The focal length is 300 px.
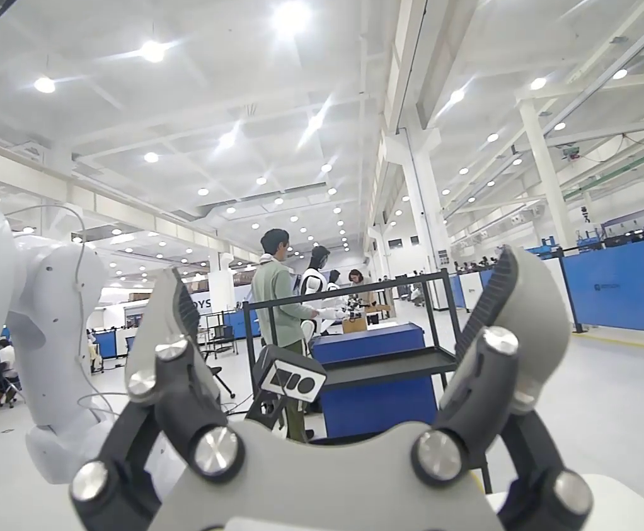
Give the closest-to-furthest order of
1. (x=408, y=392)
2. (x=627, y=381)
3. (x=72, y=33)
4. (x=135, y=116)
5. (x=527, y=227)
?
(x=408, y=392)
(x=72, y=33)
(x=627, y=381)
(x=135, y=116)
(x=527, y=227)

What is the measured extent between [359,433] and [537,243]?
554.0 cm

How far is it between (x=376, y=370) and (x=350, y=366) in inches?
8.65

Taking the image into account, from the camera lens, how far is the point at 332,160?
4878mm

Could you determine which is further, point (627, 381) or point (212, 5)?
point (627, 381)

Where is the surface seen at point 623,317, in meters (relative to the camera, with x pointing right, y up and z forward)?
(3.720, -0.655, 3.512)

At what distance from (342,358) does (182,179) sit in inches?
153.12

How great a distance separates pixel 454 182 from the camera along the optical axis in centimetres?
623.5

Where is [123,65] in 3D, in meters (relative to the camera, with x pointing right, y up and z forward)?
(-1.799, 1.817, 2.477)

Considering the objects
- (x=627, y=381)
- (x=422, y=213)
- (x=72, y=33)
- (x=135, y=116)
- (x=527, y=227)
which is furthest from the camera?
(x=527, y=227)

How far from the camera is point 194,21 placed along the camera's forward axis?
225.1 centimetres

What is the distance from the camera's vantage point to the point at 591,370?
294.7 centimetres

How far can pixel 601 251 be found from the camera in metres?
3.67

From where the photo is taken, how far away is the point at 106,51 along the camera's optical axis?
2308 millimetres

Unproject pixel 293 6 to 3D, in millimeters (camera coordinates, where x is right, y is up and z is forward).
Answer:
(-233, 2186, 2329)

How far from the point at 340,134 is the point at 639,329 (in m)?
4.45

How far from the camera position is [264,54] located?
2.71 meters

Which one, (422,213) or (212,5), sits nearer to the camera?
(212,5)

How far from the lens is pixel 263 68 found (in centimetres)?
286.0

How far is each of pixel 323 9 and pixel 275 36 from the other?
1.592ft

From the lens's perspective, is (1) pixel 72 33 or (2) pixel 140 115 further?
(2) pixel 140 115

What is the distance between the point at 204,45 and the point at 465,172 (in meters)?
5.41

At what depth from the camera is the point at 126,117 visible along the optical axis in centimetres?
306.9
